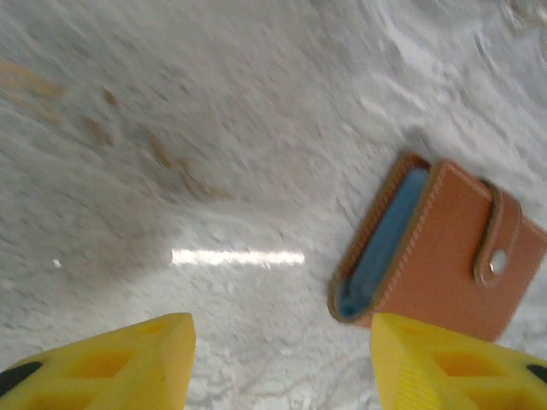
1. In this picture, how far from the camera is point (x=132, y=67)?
0.088 m
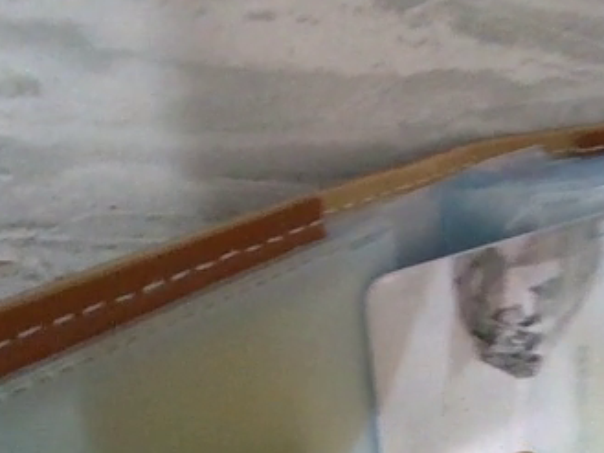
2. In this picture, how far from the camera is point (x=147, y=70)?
0.086 m
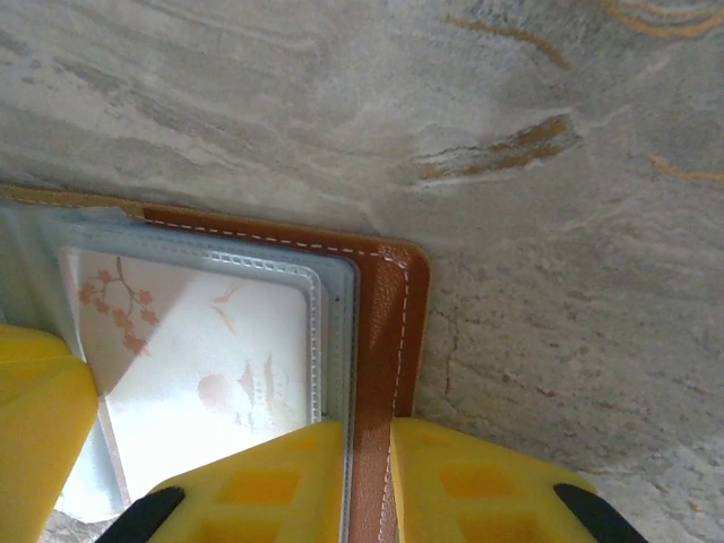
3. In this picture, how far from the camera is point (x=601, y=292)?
0.073 m
